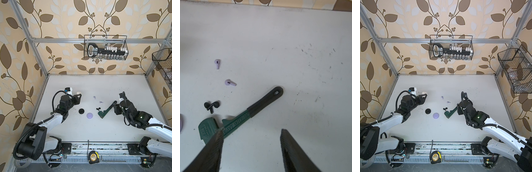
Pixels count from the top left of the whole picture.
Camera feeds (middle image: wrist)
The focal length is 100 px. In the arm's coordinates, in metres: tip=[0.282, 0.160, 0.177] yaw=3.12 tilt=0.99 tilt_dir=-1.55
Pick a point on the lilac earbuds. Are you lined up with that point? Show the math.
Lilac earbuds: at (229, 82)
Spot straight below the gripper: (255, 138)
Gap right in the image ≈ -0.069 m
Gap up in the image ≈ 0.133 m
Image right, in the arm's axes = (cos(yaw), sin(yaw)) = (cos(3.12), sin(3.12)) = (-1.000, 0.022)
Image up, in the arm's axes = (-sin(yaw), cos(yaw)) = (-0.022, -1.000)
Move = gap right × image right + gap up × image up = -0.069 × (-1.000, 0.022) + 0.133 × (-0.022, -1.000) = (0.066, -0.135) m
New position = tip + move = (0.282, 0.160) + (0.066, -0.135) = (0.348, 0.025) m
Distance to move = √(0.066² + (-0.135)²) = 0.150 m
Lined up (within 0.02 m)? 0.150 ≥ 0.02, so no
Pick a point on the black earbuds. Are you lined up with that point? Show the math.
Black earbuds: at (211, 105)
Spot straight below the gripper: (255, 138)
Gap right in the image ≈ -0.111 m
Gap up in the image ≈ 0.070 m
Image right, in the arm's axes = (cos(yaw), sin(yaw)) = (cos(3.12), sin(3.12)) = (-1.000, 0.022)
Image up, in the arm's axes = (-sin(yaw), cos(yaw)) = (-0.022, -1.000)
Move = gap right × image right + gap up × image up = -0.111 × (-1.000, 0.022) + 0.070 × (-0.022, -1.000) = (0.109, -0.072) m
New position = tip + move = (0.282, 0.160) + (0.109, -0.072) = (0.391, 0.088) m
Distance to move = √(0.109² + (-0.072)²) = 0.131 m
Lined up (within 0.02 m)? 0.131 ≥ 0.02, so no
